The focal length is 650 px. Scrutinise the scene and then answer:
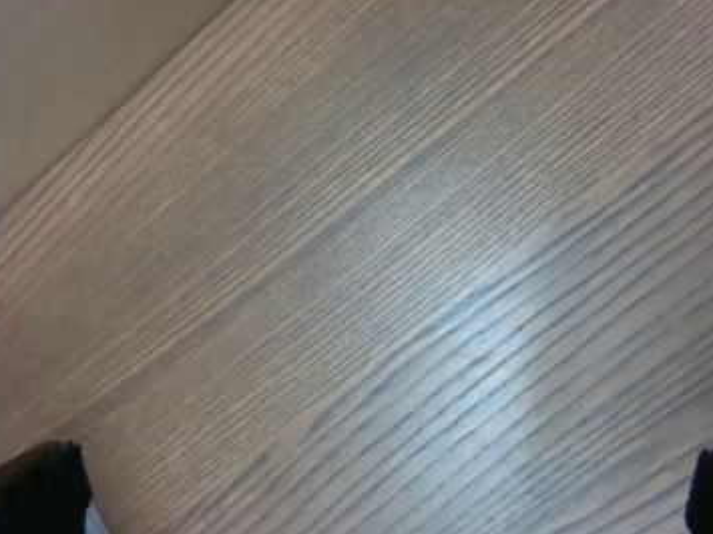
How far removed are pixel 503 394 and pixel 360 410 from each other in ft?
0.28

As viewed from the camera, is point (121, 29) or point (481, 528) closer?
point (481, 528)

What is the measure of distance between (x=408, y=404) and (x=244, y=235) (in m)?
0.15

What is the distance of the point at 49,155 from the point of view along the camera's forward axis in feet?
1.54

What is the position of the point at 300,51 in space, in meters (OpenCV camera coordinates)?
(-0.036, -0.141, 0.422)

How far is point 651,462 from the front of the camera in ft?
1.11

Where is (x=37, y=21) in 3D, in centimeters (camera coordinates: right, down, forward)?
(-18.5, -14.3, 38.0)

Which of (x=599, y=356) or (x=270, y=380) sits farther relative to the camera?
(x=270, y=380)

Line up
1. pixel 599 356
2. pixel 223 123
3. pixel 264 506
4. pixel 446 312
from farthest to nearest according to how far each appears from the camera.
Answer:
pixel 223 123, pixel 264 506, pixel 446 312, pixel 599 356

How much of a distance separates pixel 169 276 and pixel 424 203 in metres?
0.18

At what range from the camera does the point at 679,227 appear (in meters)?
0.34

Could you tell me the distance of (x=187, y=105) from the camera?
1.463ft

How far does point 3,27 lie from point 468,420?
0.35 metres

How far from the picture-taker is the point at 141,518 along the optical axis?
0.43 m

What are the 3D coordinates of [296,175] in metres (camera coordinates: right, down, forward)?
(-0.038, -0.058, 0.417)

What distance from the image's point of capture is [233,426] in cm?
41.7

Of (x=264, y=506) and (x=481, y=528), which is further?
(x=264, y=506)

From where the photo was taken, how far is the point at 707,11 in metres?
0.34

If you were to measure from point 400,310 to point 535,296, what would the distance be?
7.9cm

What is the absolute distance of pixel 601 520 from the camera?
344mm

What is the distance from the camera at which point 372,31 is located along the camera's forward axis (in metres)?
0.41

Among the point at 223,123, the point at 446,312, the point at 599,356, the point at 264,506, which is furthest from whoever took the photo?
the point at 223,123

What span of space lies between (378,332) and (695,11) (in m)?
0.26
